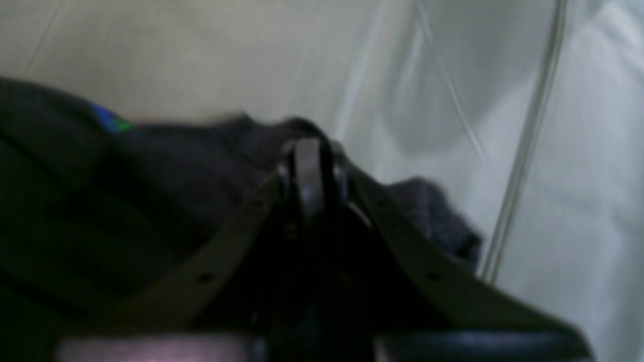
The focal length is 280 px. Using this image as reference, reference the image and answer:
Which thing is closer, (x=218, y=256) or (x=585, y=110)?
(x=218, y=256)

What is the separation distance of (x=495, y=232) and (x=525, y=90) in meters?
0.117

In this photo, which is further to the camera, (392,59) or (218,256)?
(392,59)

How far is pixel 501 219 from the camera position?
205 millimetres

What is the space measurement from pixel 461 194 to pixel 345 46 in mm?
142

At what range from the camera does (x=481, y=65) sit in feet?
0.724

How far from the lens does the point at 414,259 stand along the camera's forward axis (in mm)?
63

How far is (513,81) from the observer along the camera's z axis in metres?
0.221

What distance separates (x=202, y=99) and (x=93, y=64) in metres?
0.081

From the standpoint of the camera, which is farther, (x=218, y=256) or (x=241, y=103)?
(x=241, y=103)

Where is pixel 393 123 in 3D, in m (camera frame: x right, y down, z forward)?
(0.054, -0.043, 0.209)

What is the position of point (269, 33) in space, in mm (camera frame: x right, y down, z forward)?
(-40, -113, 212)

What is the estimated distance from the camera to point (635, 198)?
0.215m

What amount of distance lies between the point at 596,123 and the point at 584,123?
0.034 feet

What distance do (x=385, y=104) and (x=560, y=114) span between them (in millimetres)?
143

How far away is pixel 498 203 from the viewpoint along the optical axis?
0.677 ft

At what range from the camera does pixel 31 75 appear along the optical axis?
0.192m

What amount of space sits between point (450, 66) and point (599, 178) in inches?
5.79

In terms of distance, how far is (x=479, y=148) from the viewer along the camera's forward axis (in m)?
0.211

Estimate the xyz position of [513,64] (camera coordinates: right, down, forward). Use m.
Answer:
(0.155, -0.094, 0.223)

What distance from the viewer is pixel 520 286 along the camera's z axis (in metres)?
0.199
